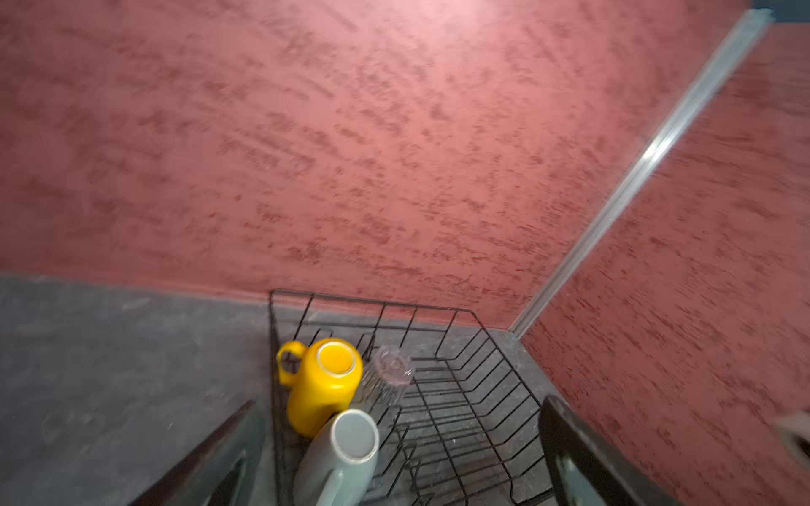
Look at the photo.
Counting only the direction the gripper points, the yellow mug @ (x=325, y=382) is ahead of the jaw tips by 175mm.
Relative to my fingers, the yellow mug @ (x=325, y=382) is on my left.
